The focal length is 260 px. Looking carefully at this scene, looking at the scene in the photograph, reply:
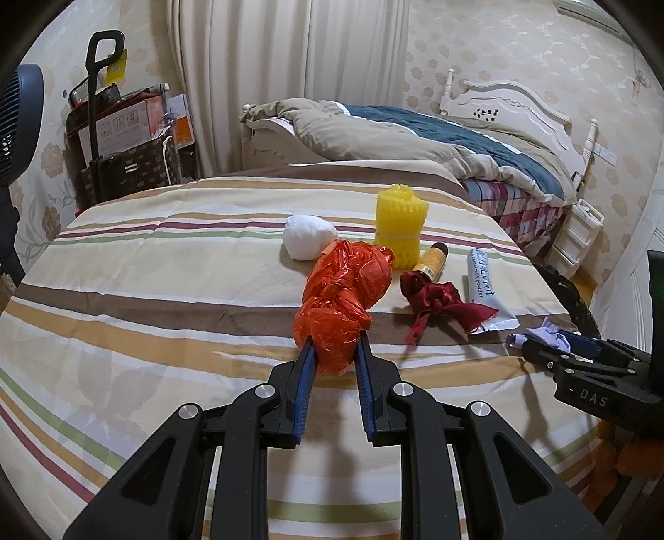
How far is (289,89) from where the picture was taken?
60.02 inches

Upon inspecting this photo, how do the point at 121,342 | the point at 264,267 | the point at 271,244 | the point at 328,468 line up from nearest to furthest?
the point at 328,468 → the point at 121,342 → the point at 264,267 → the point at 271,244

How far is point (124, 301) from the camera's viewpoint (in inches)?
7.01

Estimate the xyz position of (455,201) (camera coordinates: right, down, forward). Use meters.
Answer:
(0.198, -0.127, 0.370)

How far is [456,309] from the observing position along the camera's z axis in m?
0.181

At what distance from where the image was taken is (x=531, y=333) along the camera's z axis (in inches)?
6.31

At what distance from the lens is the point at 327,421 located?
0.133m

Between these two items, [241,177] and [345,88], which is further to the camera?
[345,88]

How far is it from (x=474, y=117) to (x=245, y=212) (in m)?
2.533

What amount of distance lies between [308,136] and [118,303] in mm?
633

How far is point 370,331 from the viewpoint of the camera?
18.5 cm

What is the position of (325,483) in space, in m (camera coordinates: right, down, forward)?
(-0.005, 0.110, 0.105)

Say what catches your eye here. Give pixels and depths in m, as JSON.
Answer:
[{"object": "striped tablecloth", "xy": [145, 291], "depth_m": 0.191}, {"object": "white ball", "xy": [309, 237], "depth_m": 0.215}, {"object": "knotted orange plastic bag", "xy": [345, 299], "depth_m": 0.119}]

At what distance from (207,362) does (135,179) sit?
1026 millimetres

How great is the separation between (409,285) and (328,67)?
216.3 cm

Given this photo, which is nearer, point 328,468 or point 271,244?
point 328,468

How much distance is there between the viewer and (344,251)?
0.135 metres

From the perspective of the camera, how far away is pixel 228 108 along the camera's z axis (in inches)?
55.81
